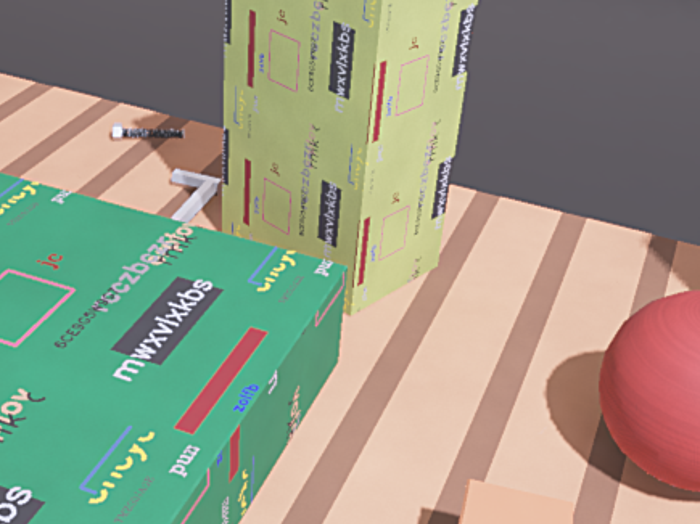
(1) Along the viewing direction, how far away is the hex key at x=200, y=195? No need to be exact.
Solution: Roughly 564 millimetres.
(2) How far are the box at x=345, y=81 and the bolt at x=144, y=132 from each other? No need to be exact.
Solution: Roughly 214 millimetres.
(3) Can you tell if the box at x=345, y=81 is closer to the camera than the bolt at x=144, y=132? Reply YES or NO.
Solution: YES.
